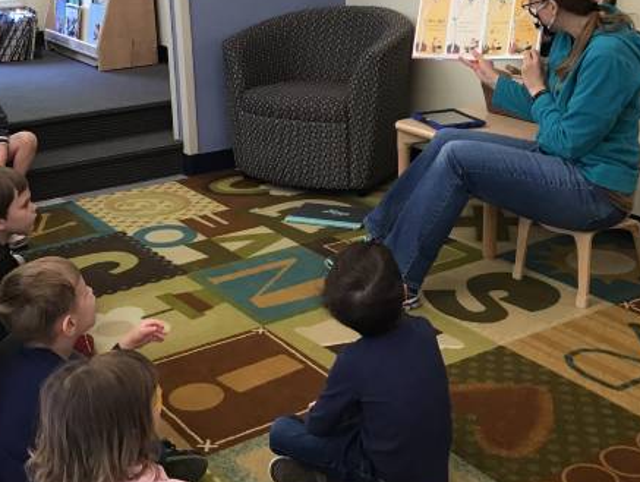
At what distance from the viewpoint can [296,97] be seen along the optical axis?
165 inches

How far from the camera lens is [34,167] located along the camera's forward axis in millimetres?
4320

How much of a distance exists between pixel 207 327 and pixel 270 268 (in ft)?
1.68

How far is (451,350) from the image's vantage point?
2.86m

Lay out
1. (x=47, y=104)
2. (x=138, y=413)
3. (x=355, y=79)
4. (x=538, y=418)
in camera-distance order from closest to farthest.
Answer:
(x=138, y=413) → (x=538, y=418) → (x=355, y=79) → (x=47, y=104)

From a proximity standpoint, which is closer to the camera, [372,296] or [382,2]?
[372,296]

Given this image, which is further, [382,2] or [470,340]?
[382,2]

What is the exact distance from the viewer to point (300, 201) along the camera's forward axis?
4214 millimetres

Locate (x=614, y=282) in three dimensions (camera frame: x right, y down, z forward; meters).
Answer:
(1.02, 0.14, 3.32)

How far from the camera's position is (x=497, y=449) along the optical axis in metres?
2.38

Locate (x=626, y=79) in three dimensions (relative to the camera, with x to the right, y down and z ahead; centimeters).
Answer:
(91, -48, 283)

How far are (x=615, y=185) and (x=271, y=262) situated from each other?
1.27 m

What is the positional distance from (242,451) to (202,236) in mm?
1557

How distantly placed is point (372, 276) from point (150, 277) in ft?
5.28

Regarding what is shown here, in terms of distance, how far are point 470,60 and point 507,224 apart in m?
0.87

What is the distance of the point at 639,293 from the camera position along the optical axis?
322 cm

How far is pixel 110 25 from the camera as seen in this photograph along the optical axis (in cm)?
583

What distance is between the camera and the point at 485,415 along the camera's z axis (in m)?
2.53

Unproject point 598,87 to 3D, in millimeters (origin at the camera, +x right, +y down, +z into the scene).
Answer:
(828, -458, 2826)

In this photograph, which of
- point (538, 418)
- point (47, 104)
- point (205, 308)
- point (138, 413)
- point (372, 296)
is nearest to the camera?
point (138, 413)

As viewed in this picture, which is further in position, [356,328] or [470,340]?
[470,340]

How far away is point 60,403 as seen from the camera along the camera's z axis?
1.50m

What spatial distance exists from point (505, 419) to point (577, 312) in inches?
28.3
